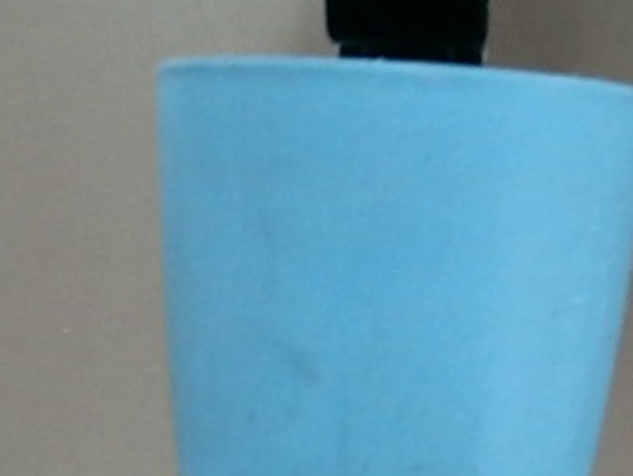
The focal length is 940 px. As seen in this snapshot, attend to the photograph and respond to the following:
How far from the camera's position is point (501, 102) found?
126 mm

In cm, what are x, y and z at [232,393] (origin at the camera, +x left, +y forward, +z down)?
(1.3, 14.4, 2.4)

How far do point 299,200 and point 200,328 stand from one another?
0.030 metres

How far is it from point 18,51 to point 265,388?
1.254 feet

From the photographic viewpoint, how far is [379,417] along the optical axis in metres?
0.136

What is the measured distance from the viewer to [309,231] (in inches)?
5.24

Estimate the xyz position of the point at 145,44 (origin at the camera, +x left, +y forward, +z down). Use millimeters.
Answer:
(84, 478, -96)

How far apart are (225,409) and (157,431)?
33.9cm

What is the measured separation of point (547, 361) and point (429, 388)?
20mm

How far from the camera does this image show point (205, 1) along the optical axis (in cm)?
47.8

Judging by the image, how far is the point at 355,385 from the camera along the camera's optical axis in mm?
136

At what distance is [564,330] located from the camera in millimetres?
143

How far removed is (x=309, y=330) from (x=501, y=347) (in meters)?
0.029

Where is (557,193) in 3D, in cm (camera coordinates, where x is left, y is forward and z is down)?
(-3.5, 13.4, -0.6)

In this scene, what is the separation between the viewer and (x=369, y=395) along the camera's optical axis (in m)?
0.136

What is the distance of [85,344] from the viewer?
47.3 centimetres

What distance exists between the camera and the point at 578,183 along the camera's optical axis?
0.445ft
